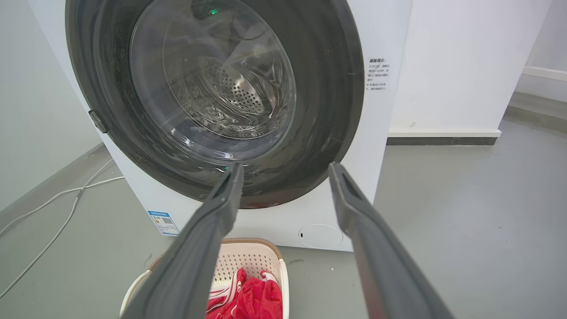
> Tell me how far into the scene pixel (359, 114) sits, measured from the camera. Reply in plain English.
Seen from the camera, pixel (359, 114) lies at a depth of 31.3 centimeters.
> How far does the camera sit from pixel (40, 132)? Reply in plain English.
The distance from the camera to pixel (40, 132) is 98.4 centimeters.
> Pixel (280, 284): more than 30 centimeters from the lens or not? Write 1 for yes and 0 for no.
1
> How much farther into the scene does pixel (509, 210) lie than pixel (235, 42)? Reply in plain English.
The depth gap between pixel (235, 42) and the farther pixel (509, 210) is 31.6 centimeters.
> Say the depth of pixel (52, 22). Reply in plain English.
Pixel (52, 22) sits 35.4 centimeters from the camera.
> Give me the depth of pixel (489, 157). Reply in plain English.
In this image, the depth of pixel (489, 157) is roughly 90.4 centimeters.
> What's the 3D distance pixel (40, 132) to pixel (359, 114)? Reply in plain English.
A string stretched from pixel (40, 132) to pixel (359, 114) would measure 141.7 centimeters.
